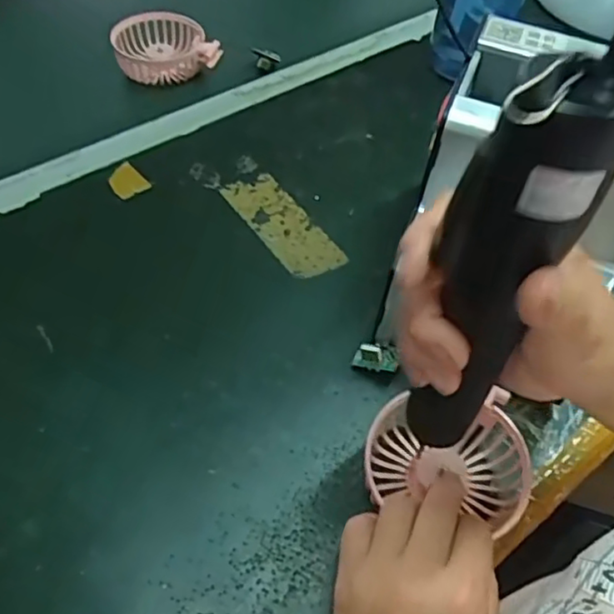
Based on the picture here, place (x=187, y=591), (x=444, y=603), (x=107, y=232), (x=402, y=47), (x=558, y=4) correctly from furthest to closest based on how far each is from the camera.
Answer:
(x=558, y=4)
(x=402, y=47)
(x=107, y=232)
(x=187, y=591)
(x=444, y=603)

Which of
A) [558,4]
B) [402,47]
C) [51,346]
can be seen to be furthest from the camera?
[558,4]

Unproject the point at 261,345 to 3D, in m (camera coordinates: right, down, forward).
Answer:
(-0.030, 0.025, 0.416)

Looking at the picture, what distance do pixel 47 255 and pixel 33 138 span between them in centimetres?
80.2

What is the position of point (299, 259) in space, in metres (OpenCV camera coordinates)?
(-0.005, -0.035, 0.461)

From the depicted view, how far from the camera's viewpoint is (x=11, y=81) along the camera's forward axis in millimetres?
1066

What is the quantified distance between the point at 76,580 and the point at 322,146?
0.372 m

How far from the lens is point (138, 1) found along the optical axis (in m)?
1.058

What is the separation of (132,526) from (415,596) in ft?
0.520

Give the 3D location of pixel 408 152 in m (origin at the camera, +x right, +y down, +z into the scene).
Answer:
(0.087, -0.132, 0.537)

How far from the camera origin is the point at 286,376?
1.317ft

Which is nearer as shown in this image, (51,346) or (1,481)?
(1,481)

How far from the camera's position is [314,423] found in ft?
1.265

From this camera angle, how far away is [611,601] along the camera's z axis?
0.245 m

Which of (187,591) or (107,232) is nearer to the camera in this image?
(187,591)

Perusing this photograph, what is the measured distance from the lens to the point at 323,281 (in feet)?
1.477

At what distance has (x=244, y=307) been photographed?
0.433m

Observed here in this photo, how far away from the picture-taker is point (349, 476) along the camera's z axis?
0.368 metres

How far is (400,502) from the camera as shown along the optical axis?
317mm

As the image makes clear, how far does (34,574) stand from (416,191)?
1.240ft

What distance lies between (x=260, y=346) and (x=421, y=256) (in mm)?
202

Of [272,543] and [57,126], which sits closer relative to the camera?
[272,543]
